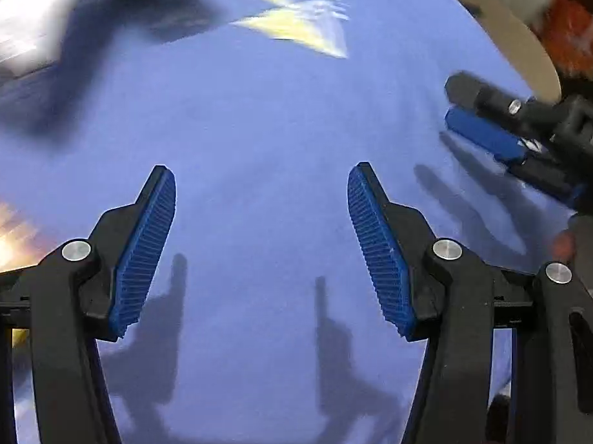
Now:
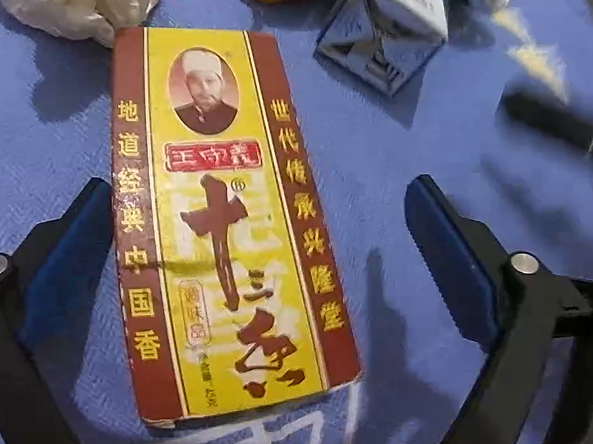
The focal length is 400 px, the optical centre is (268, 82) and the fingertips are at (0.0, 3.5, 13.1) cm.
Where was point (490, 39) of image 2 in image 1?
[219, 16]
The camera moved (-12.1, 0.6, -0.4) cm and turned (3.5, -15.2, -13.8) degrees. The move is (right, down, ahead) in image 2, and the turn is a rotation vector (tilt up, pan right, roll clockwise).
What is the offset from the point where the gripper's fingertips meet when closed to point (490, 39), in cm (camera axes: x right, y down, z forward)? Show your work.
Same point in image 1: (219, 16)
Lens distortion: too large to triangulate
Depth by eye ≈ 26.7 cm
Right of the camera ≈ 16.7 cm
Down from the camera ≈ -3.2 cm
Offset = (right, down, depth) - fingertips = (16.7, -3.2, 26.7) - (0.0, 3.5, 13.1) = (16.7, -6.7, 13.6) cm
Between the fingers? no
